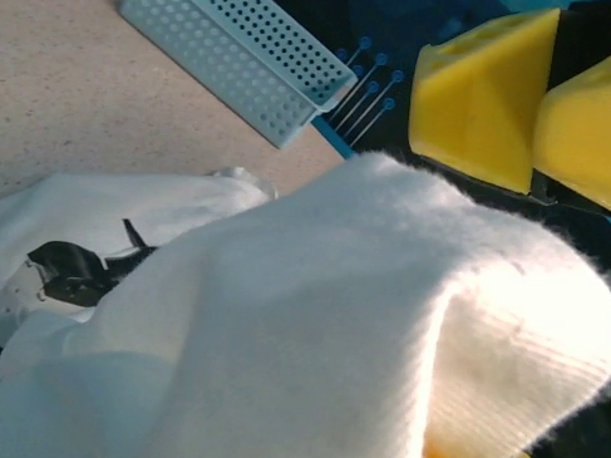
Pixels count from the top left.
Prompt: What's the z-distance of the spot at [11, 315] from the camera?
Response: 28.4 cm

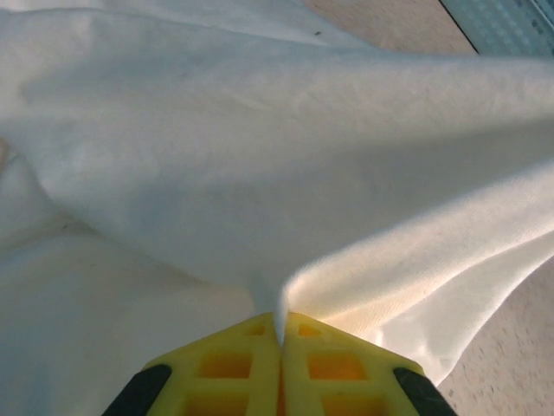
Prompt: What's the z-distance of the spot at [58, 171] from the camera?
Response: 16.8 cm

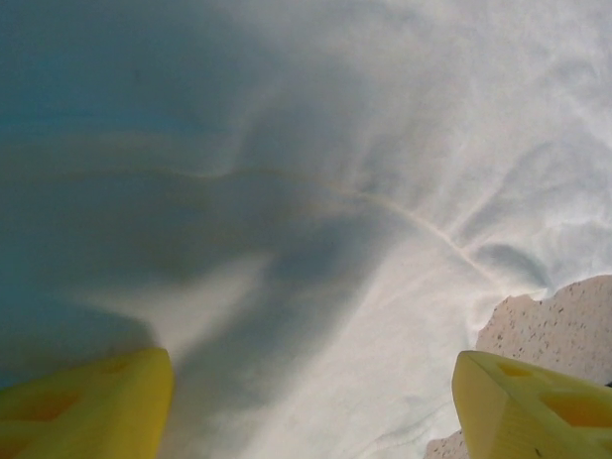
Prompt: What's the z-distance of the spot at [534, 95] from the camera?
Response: 15.0 cm

